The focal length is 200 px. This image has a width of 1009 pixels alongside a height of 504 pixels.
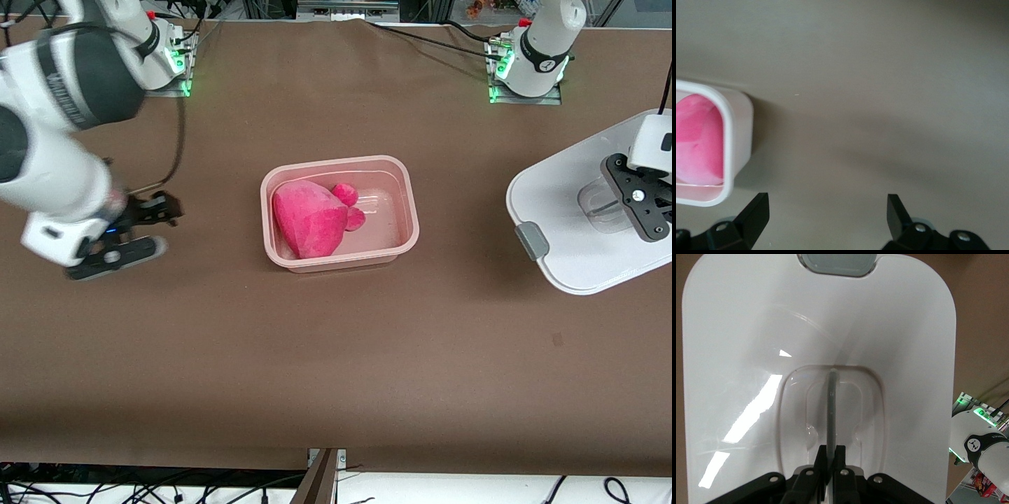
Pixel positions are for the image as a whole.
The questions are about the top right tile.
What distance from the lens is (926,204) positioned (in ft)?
1.77

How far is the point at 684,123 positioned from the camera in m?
0.38

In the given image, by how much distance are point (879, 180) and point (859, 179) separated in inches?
2.03

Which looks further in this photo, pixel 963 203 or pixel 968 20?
pixel 963 203

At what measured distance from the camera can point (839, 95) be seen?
0.47 meters

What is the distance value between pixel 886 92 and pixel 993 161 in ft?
1.07

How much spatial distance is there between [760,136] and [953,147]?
47.7cm

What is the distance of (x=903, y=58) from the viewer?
44.3cm

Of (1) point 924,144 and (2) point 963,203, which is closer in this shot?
(1) point 924,144

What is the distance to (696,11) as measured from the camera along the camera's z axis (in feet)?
1.41

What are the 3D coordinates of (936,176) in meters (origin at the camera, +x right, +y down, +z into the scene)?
(0.239, 0.130, 0.517)

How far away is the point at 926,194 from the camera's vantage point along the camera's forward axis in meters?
0.53

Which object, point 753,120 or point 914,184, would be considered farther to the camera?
point 914,184

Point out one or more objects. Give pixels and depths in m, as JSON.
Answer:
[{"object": "toy", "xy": [696, 141], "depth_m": 0.382}, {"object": "box", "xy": [737, 129], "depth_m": 0.383}]

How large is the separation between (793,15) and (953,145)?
0.47 meters

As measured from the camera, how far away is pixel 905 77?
0.45 meters

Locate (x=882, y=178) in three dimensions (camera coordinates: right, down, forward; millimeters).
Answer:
(101, 138, 523)

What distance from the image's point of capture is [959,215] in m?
0.55
